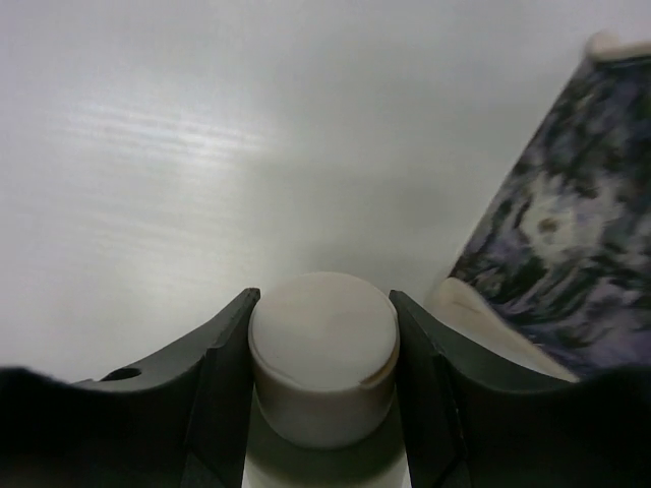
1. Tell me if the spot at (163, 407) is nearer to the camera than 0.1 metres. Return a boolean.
true
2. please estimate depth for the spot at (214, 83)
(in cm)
17.7 centimetres
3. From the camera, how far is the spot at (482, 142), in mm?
195 millimetres
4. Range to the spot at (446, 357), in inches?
3.3 inches
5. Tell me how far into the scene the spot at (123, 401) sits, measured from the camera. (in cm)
5.3 centimetres
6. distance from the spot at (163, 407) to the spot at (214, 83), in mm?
152 millimetres
